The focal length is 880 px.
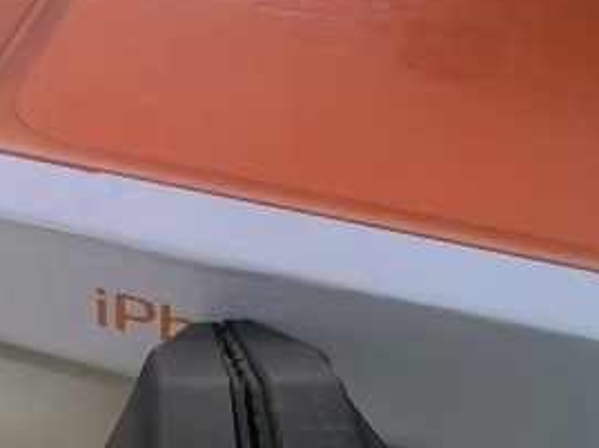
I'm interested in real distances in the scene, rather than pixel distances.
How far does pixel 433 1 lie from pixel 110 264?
65 millimetres

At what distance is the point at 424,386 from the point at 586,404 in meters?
0.016

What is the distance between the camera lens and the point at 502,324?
9.0 cm

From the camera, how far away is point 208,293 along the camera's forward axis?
94 mm

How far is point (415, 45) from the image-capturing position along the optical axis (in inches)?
4.85

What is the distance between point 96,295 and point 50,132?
20 millimetres

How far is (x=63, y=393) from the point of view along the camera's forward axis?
117 mm

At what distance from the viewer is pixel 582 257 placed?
97 mm

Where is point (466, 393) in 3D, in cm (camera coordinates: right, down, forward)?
(1.8, 1.9, 9.9)

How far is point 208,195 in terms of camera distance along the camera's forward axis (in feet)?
0.319

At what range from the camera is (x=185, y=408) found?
0.070 metres

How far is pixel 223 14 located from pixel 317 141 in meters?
0.029

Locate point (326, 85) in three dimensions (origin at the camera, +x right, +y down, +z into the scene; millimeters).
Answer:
(3, -17, 114)

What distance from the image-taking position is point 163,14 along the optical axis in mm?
123

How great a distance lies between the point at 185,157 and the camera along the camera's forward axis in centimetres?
10.1

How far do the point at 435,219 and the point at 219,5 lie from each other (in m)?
0.048

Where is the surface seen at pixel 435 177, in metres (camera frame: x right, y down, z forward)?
(0.015, -0.005, 0.104)

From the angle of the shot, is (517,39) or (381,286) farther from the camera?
(517,39)
